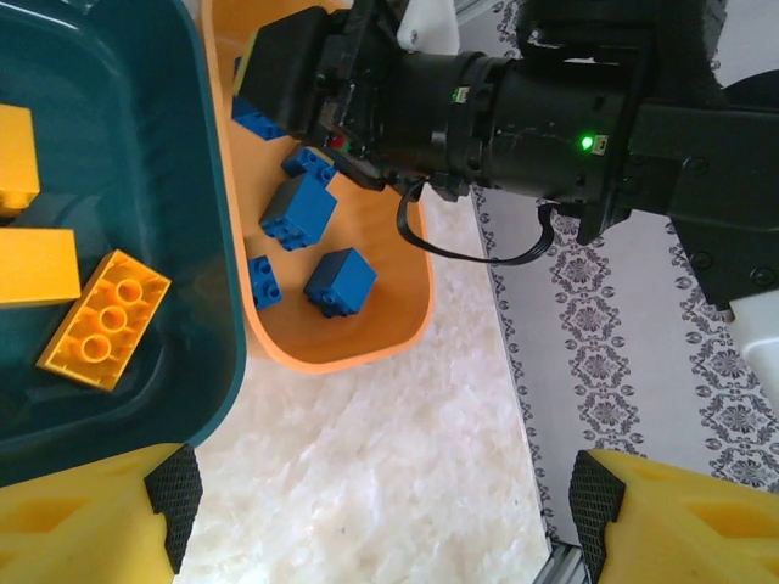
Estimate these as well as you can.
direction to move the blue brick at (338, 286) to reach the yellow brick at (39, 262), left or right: left
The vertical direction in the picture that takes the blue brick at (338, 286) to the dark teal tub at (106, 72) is up.
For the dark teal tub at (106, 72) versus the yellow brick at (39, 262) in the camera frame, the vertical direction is up.
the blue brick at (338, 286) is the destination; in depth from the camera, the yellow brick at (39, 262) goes farther
